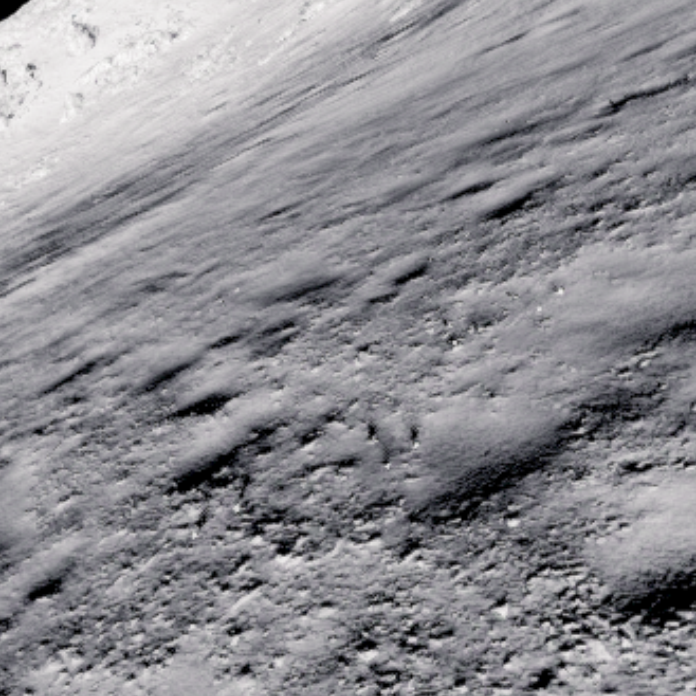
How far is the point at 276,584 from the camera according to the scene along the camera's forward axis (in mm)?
3887

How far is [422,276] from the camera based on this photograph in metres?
6.58

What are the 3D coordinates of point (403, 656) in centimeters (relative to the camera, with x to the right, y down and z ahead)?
(20, 133, 323)

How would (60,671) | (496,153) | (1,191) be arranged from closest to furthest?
(60,671) → (496,153) → (1,191)

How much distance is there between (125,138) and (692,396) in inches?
1602

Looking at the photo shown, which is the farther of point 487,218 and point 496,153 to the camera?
point 496,153

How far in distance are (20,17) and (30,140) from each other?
28.7 meters

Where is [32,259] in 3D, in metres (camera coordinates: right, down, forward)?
(-10.57, -2.97, 21.05)

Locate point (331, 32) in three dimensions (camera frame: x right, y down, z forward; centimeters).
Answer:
(-91, -1610, 3327)

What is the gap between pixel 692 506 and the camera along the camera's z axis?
11.1 feet

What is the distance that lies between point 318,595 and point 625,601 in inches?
55.8

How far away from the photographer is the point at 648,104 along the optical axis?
8.25 meters

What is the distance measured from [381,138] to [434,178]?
13.3ft

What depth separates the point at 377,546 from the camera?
152 inches

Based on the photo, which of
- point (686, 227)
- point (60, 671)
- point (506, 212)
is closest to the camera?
point (60, 671)

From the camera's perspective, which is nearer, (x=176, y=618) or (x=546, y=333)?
(x=176, y=618)

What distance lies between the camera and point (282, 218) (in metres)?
10.7

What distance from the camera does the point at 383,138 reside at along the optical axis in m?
12.7

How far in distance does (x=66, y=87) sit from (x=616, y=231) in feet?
181

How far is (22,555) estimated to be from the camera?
5.20 metres

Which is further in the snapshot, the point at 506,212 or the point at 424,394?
the point at 506,212

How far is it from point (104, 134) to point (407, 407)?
4324 cm

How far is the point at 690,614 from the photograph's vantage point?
298 centimetres
